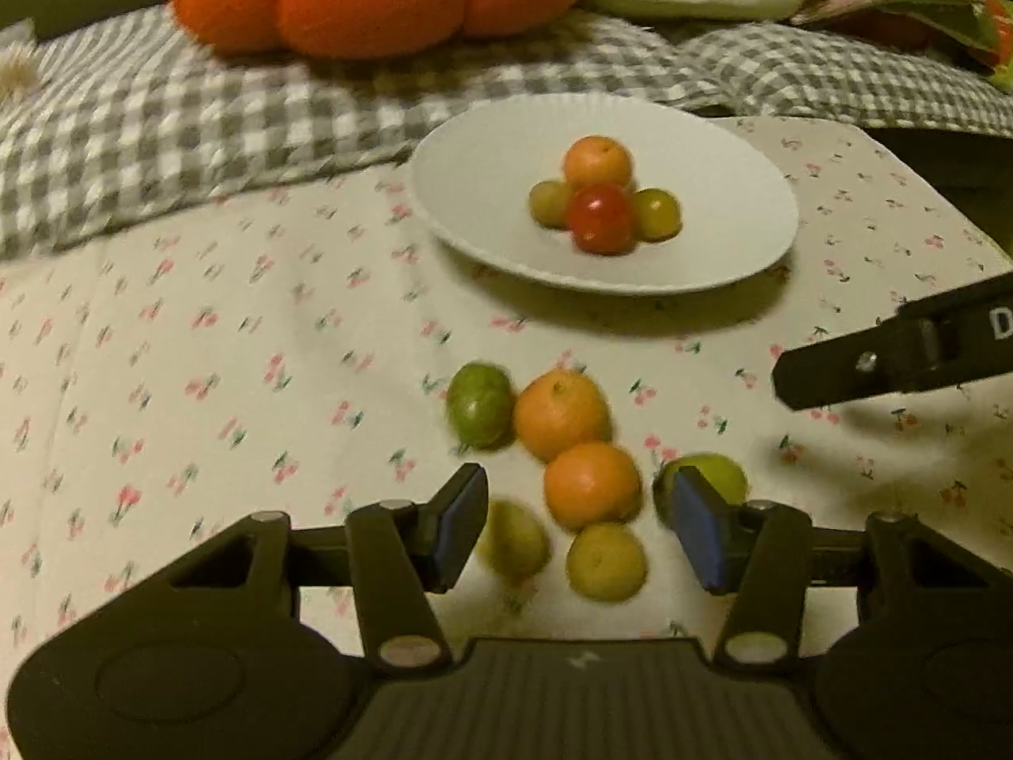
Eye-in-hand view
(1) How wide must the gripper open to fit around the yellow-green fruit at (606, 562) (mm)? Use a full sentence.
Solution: The physical width of the yellow-green fruit at (606, 562) comes out to 27 mm.
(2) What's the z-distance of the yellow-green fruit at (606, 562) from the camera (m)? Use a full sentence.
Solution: From the lens, the yellow-green fruit at (606, 562) is about 0.175 m away.
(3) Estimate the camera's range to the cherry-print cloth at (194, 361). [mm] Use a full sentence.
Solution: From the lens, the cherry-print cloth at (194, 361) is about 235 mm away.
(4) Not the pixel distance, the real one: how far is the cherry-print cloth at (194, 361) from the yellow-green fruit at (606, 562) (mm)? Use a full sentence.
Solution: The direct distance between the cherry-print cloth at (194, 361) and the yellow-green fruit at (606, 562) works out to 208 mm.
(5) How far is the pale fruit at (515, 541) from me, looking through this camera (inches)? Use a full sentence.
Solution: The pale fruit at (515, 541) lies at roughly 7.2 in from the camera.
